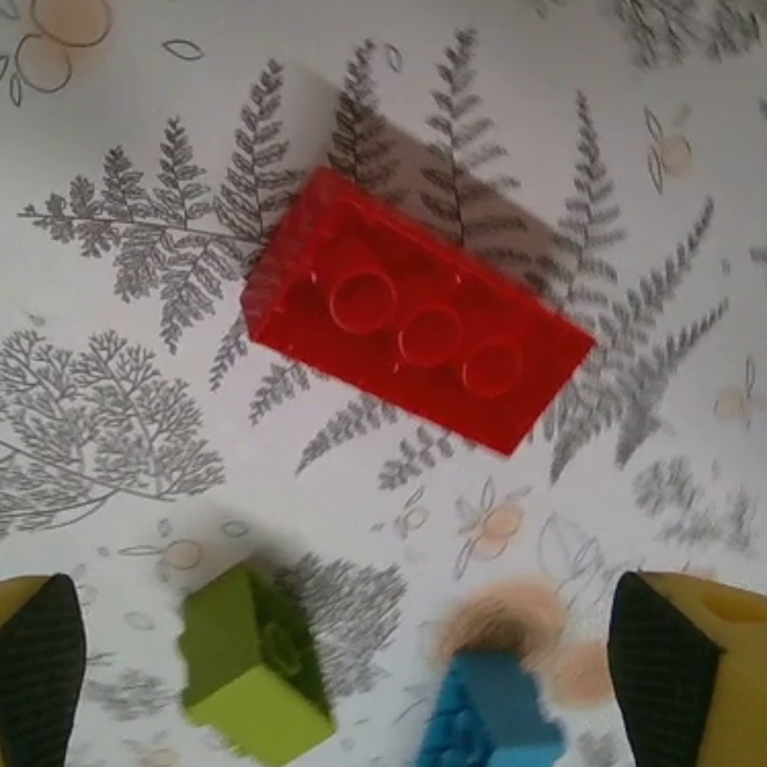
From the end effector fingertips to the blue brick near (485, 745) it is one hundred forty-five millimetres.
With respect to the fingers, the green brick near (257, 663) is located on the left.
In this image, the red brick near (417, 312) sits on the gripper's right.
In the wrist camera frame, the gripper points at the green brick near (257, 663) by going down.
